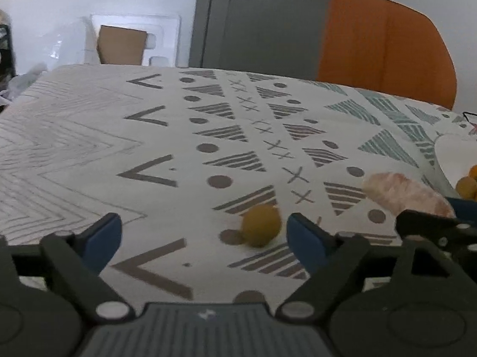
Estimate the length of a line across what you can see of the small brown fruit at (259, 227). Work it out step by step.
Physical size ≈ 2.9 cm
Opposite edges: (259, 203), (259, 248)
Size in the image = 248 - 203 = 45 px
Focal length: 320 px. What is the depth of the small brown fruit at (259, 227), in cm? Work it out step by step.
Depth = focal length · physical size / size in the image = 320 · 2.9 / 45 = 20.6 cm
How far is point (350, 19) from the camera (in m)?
0.63
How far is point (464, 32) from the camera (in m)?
0.82
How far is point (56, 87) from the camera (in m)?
0.34
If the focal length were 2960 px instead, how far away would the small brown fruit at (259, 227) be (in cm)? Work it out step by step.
Depth = focal length · physical size / size in the image = 2960 · 2.9 / 45 = 190.8 cm
